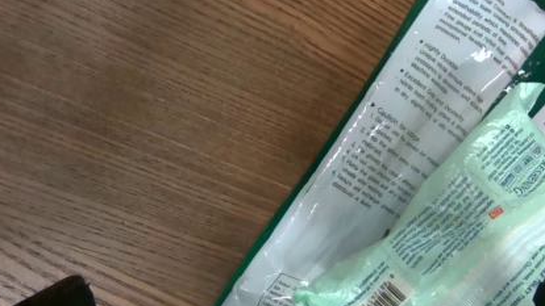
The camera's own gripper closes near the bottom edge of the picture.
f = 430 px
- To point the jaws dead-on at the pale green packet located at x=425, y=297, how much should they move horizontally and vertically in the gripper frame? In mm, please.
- Right: 42 mm, down: 51 mm.
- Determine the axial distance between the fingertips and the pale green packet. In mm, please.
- 51 mm.
